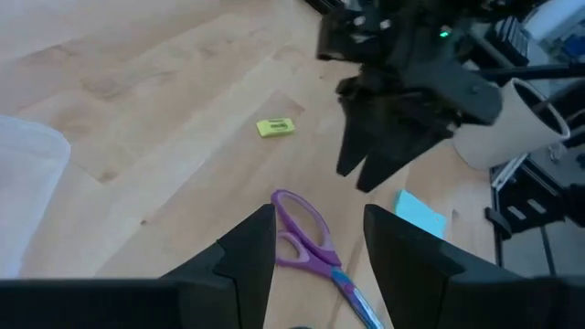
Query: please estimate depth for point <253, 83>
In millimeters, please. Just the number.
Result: 398
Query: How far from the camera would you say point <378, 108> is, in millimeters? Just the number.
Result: 215
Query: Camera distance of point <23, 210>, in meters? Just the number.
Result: 0.212
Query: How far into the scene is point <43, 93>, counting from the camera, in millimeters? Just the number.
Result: 262
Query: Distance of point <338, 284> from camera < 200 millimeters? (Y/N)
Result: N
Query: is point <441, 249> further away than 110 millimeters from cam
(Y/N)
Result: N
